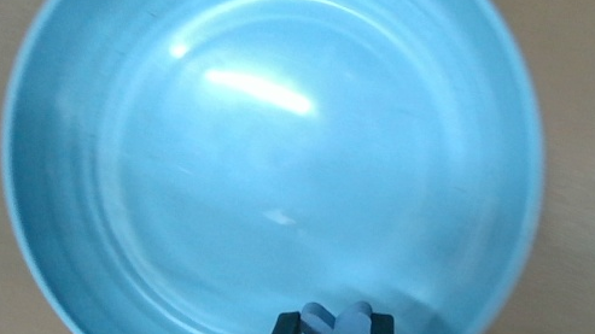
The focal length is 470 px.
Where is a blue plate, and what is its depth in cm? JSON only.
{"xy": [272, 107], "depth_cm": 19.0}
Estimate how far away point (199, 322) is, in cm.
19.7
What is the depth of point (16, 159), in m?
0.17
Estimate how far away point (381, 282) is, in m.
0.20
